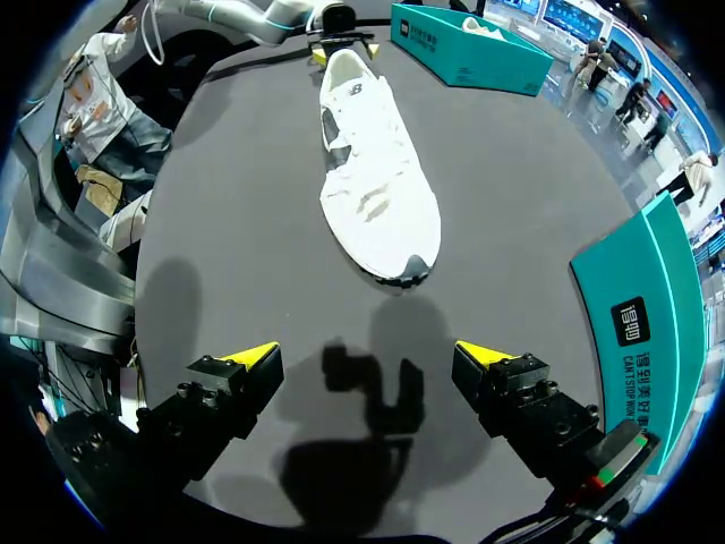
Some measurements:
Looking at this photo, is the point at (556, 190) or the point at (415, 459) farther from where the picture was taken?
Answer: The point at (556, 190).
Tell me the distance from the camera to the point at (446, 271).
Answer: 24.1 cm.
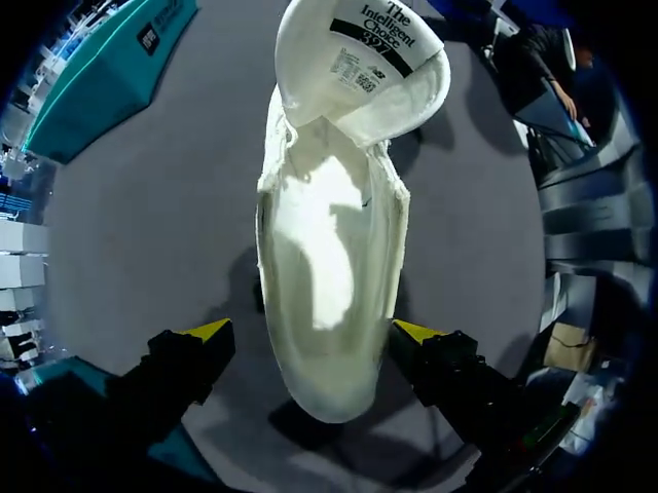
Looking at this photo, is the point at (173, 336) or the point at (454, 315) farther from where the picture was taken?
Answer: The point at (454, 315).
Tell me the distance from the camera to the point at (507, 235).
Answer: 21.6 cm.
